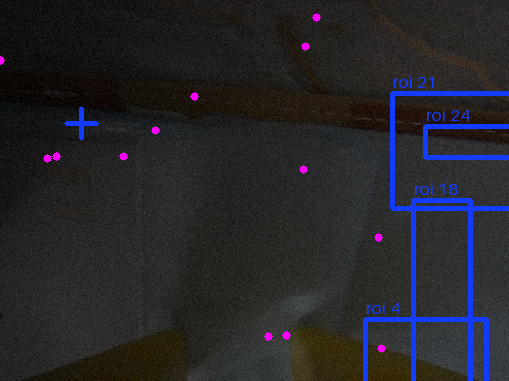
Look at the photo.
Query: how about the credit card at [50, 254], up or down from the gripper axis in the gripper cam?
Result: up
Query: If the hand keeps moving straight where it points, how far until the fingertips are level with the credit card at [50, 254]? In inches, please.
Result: 0.4
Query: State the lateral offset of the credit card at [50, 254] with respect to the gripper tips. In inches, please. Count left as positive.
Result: +1.7
